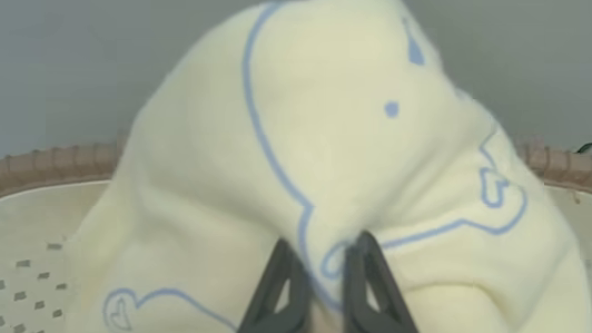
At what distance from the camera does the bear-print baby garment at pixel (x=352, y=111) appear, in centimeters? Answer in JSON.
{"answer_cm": 8.8}
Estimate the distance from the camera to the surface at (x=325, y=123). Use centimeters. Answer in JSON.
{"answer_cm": 8.7}
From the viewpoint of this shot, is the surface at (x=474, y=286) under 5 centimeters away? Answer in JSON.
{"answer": false}
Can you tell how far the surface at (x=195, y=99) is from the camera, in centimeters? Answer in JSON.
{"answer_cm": 9.4}
